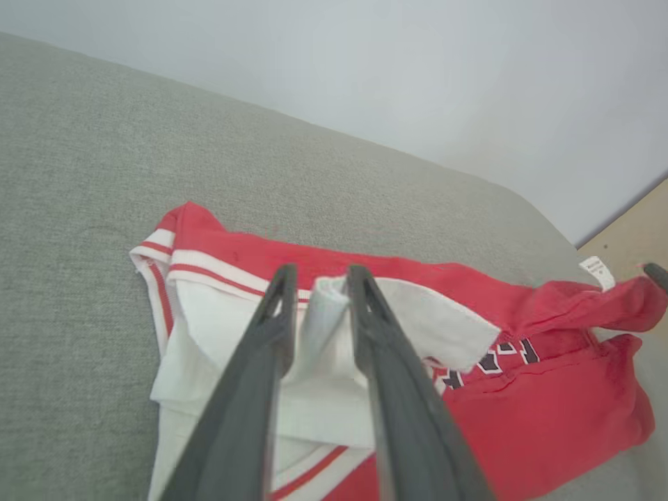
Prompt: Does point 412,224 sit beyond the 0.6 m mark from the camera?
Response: No.

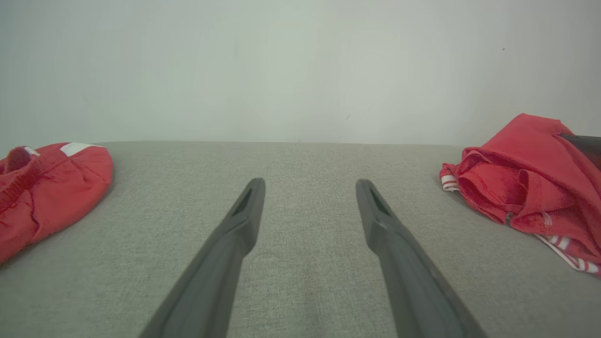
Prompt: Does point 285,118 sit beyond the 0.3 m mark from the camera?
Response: Yes.

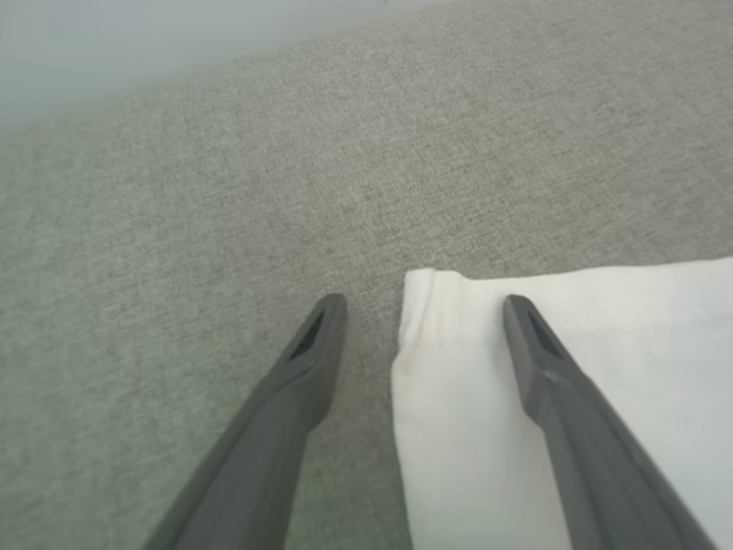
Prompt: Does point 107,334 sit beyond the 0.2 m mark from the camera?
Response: No.

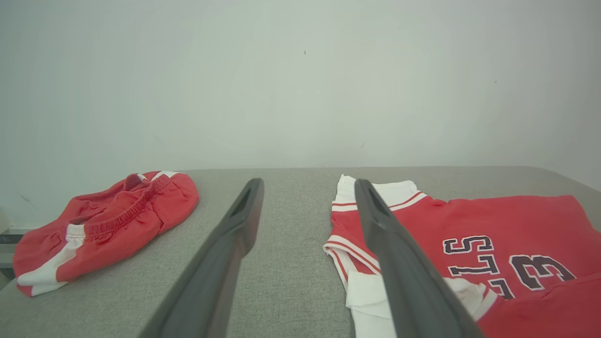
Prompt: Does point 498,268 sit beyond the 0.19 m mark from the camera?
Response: Yes.

